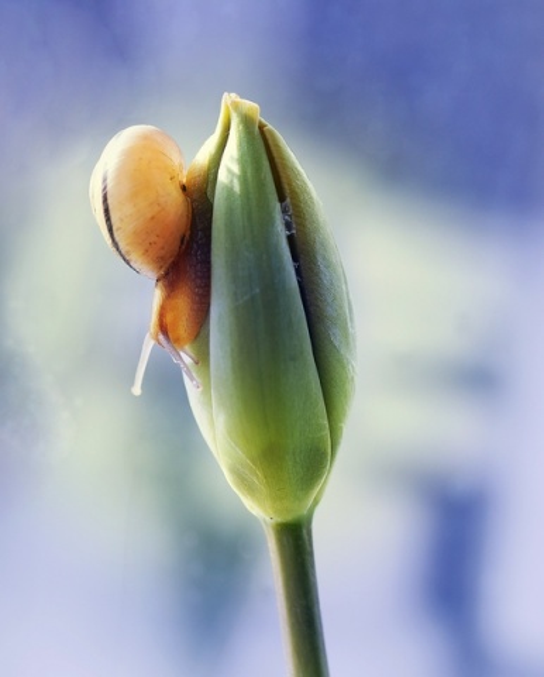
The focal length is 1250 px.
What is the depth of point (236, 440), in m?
0.137
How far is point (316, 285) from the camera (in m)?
0.139
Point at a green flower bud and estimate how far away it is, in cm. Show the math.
Position in the image: (267, 319)
Endpoints: (241, 99), (288, 518)
Apparent size = √((288 − 241)² + (518 − 99)²) = 422 px
Real size ≈ 4.7 cm
Distance = focal length × real size / apparent size = 1250 × 4.7 / 422 = 13.9 cm
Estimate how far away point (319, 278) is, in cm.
13.9
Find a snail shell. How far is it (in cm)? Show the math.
Position in the image: (141, 199)
Endpoints: (134, 126), (152, 278)
Apparent size = √((152 − 134)² + (278 − 126)²) = 153 px
Real size ≈ 1.7 cm
Distance = focal length × real size / apparent size = 1250 × 1.7 / 153 = 13.9 cm
